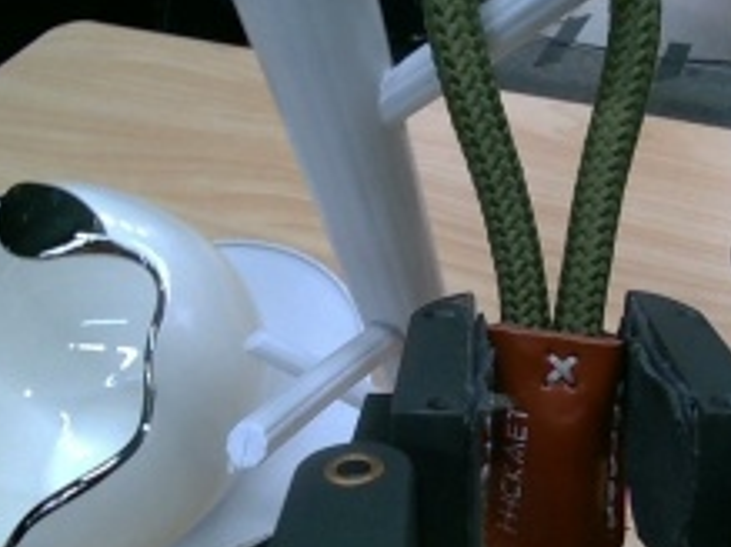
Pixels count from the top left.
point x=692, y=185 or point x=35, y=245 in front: point x=35, y=245
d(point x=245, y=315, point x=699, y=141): 10.1 in
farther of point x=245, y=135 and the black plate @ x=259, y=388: black plate not found
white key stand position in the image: x=322, y=118
